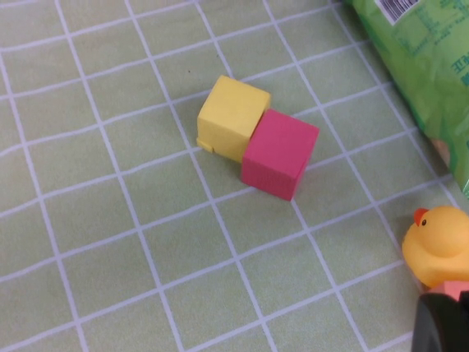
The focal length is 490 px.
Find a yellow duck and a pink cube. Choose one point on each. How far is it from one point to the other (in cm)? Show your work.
Yellow duck: pixel (442, 246), depth ≈ 28.2 cm
Pink cube: pixel (280, 148), depth ≈ 30.1 cm
Offset in the image plane ≈ 10.8 cm
Depth offset = 30.1 − 28.2 = 1.9 cm
Distance = √(offset in the image plane² + depth offset²) = √(10.8² + 1.9²) = 11.0 cm
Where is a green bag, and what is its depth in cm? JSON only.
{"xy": [453, 53], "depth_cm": 31.5}
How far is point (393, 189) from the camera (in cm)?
33.7
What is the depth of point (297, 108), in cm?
36.0
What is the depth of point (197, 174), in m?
0.333
